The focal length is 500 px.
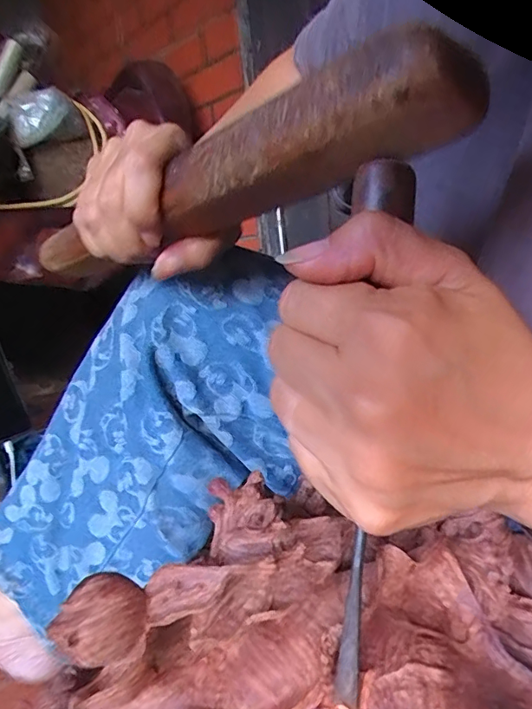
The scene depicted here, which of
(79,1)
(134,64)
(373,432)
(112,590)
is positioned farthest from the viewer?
(79,1)

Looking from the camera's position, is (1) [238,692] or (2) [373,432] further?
(1) [238,692]

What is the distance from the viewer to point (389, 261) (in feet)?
0.480

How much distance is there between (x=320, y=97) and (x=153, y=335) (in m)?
0.198

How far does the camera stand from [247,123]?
19.1 centimetres

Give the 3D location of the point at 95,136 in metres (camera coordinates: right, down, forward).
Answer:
(-0.305, -0.390, 0.887)

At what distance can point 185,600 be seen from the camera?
17.2 centimetres

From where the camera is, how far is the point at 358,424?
133 mm

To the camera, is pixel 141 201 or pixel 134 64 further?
pixel 134 64

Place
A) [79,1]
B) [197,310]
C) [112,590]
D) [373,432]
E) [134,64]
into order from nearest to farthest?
[373,432] < [112,590] < [197,310] < [134,64] < [79,1]

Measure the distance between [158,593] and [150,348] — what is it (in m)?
0.177

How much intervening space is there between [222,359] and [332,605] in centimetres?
17.8

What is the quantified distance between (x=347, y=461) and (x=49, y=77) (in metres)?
0.975

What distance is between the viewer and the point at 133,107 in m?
0.923

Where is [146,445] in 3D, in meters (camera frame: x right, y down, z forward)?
(-0.083, 0.064, 0.347)

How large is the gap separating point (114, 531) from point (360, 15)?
40.1cm

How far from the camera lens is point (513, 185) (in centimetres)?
20.7

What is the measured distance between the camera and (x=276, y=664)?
176mm

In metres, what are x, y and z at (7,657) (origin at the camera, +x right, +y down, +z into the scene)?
(-0.245, 0.287, 0.470)

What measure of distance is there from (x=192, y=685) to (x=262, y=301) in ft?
0.711

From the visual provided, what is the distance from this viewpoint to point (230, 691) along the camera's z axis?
0.578 ft

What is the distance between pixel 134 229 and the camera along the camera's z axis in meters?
0.246

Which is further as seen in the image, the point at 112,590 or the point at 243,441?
the point at 243,441
